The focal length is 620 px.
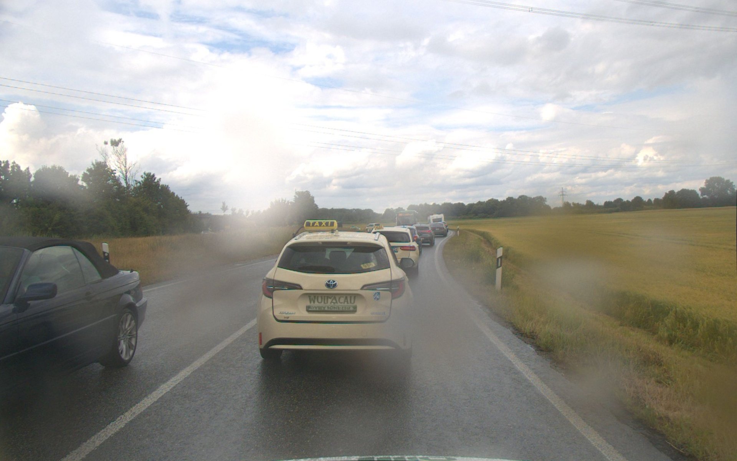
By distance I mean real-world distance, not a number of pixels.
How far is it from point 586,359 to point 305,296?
3379 mm

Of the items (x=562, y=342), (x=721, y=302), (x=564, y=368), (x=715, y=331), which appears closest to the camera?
(x=564, y=368)

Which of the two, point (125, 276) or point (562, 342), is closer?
point (125, 276)

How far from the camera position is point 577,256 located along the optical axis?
32394 millimetres

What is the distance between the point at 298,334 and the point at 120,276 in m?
2.30

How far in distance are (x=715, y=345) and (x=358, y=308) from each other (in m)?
8.35

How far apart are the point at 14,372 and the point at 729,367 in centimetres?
1009

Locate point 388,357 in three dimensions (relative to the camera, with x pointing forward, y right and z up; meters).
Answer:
(6.33, 0.14, -1.27)

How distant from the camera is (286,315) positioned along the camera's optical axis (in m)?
6.15

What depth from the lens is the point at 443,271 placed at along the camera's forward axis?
21.2 m

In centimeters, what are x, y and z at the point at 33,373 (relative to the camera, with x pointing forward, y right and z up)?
(495, -272, -112)

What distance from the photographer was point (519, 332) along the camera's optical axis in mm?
9170

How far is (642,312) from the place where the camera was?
596 inches

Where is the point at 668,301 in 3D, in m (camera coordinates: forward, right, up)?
(14.46, 6.86, -1.67)

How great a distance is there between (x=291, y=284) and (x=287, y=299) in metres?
0.14

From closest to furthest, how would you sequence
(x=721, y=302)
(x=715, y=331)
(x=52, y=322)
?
(x=52, y=322) → (x=715, y=331) → (x=721, y=302)

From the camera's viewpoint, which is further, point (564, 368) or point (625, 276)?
point (625, 276)

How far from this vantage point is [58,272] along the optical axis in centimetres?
630

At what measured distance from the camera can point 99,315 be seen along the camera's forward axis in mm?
6038

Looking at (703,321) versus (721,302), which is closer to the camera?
(703,321)

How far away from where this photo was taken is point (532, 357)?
294 inches

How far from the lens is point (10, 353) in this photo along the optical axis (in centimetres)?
464

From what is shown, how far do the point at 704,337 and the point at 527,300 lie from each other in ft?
11.3
